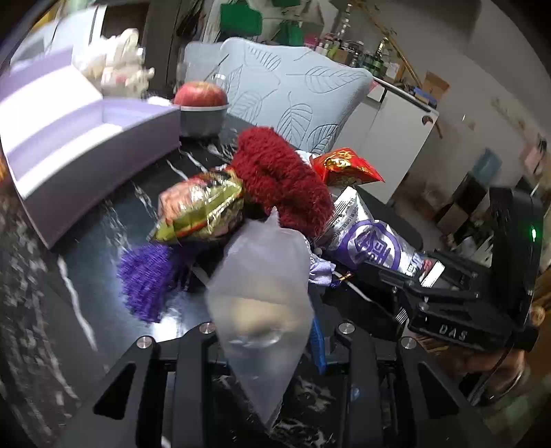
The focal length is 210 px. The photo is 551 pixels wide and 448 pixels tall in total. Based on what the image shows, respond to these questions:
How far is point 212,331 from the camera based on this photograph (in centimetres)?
7.6

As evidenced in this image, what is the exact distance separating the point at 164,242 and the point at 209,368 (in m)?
0.076

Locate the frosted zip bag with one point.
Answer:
(261, 292)

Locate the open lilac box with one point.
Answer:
[86, 148]

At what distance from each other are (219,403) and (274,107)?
1.761 ft

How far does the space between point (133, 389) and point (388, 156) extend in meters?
1.626

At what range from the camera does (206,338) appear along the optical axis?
7.2 cm

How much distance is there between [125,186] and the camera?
0.180 meters

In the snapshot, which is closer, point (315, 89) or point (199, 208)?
point (199, 208)

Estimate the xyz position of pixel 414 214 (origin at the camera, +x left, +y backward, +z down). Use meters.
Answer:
(-1.499, -1.912, -0.201)

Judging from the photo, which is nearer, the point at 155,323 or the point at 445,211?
the point at 155,323

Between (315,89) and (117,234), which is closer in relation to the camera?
(117,234)

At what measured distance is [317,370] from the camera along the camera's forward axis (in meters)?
0.115

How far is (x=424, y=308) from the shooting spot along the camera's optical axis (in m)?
0.097

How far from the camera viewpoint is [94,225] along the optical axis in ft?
0.457

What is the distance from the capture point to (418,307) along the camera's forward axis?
9.9 centimetres

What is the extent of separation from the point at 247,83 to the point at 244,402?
61.5 centimetres

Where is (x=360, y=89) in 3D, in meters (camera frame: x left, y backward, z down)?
(-0.176, -0.336, -0.295)

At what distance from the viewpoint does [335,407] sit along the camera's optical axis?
0.320ft
